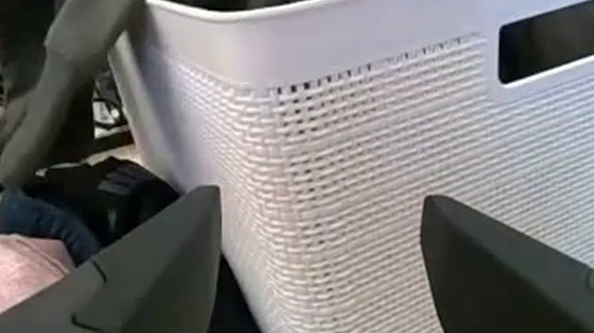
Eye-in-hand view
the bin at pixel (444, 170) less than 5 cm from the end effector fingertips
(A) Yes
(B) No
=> B
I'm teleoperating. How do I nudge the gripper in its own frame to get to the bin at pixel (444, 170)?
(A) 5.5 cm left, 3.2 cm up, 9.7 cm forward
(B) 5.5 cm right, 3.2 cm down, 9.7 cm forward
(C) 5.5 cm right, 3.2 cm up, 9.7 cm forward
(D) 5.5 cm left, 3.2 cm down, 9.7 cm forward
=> B
